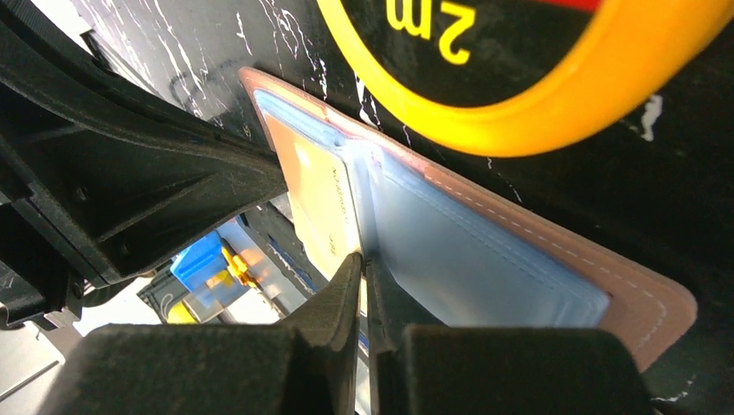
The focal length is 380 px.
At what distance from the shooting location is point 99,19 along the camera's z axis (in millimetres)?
380

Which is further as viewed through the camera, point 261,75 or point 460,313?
point 261,75

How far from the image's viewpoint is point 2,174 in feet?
0.333

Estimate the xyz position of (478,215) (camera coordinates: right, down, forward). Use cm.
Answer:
(2.5, 0.1, 8.6)

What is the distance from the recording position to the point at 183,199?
0.497 ft

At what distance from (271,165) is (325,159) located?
1.81 inches

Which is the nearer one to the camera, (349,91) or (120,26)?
(349,91)

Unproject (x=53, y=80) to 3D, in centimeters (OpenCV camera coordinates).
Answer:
(-8.7, -3.6, 10.2)

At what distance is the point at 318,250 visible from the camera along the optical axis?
0.188 meters

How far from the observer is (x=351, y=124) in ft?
0.365

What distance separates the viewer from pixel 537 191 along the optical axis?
7.6 cm

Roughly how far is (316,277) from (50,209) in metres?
0.202

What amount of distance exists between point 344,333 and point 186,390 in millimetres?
45

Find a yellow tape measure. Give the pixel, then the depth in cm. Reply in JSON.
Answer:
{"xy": [536, 120], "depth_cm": 4.3}

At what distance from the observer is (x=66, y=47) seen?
4.66 inches

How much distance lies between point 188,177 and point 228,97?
70mm

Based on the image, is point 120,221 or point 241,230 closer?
point 120,221

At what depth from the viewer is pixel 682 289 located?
6.2 centimetres
